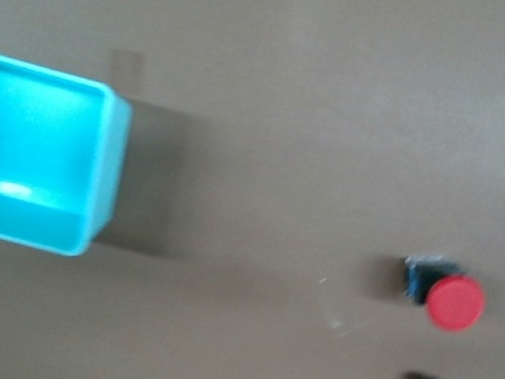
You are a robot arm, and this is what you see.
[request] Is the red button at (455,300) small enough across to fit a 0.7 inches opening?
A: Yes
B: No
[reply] B
